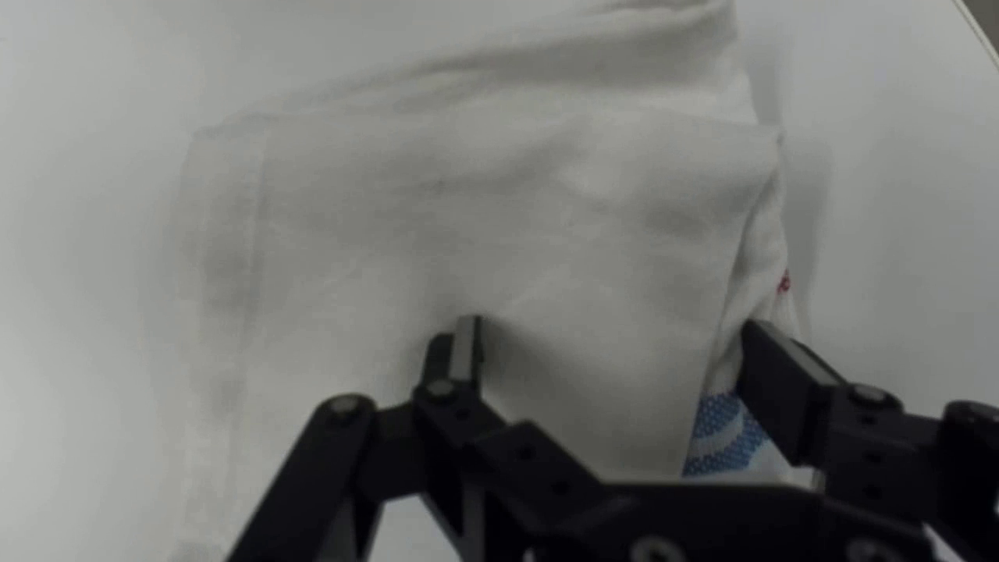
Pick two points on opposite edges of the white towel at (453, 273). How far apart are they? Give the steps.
True size: about 17.1 cm
Opposite edges: (190, 320), (779, 216)
Apparent size = sqrt((779 - 190)^2 + (320 - 216)^2) = 598 px
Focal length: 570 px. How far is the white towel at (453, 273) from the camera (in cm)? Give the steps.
Distance from the camera = focal length * true size / apparent size = 570 * 17.1 / 598 = 16.3 cm
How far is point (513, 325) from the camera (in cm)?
16.2
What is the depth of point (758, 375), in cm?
14.5
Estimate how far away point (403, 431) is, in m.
0.115
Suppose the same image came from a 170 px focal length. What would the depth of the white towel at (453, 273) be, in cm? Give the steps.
Distance from the camera = focal length * true size / apparent size = 170 * 17.1 / 598 = 4.9 cm
